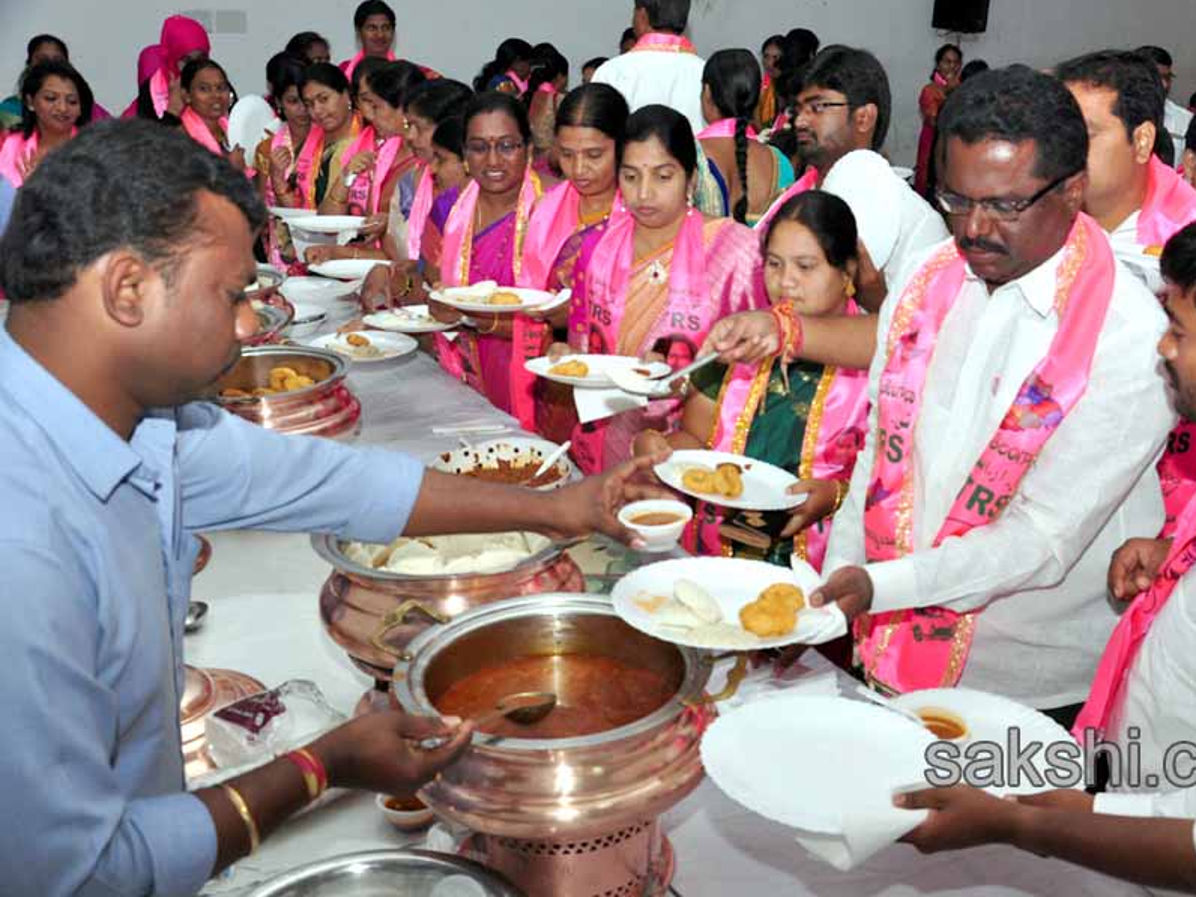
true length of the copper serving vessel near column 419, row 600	0.31 m
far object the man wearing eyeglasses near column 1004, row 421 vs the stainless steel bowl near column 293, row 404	the stainless steel bowl
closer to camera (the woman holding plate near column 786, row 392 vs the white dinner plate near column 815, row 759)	the white dinner plate
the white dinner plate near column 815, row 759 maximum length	0.24 m
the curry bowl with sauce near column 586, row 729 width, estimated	0.33 m
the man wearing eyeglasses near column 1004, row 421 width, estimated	0.50 m
